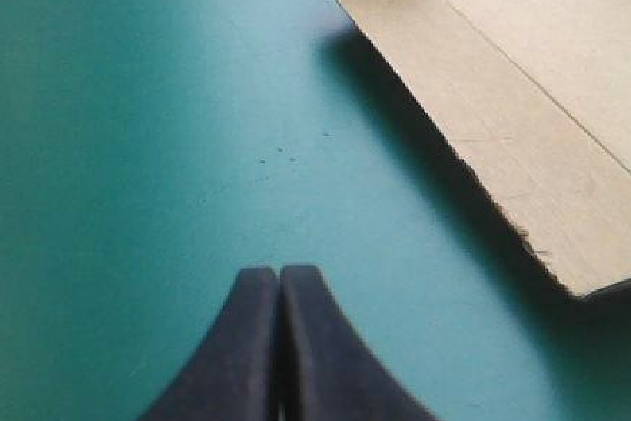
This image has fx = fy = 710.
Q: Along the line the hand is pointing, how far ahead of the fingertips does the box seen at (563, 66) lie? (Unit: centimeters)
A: 31.1 cm ahead.
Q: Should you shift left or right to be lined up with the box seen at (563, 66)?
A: Right, judging by the image.
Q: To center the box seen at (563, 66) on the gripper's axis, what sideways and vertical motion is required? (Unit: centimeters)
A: Shift 17.5 cm to the right and 4.3 cm down.
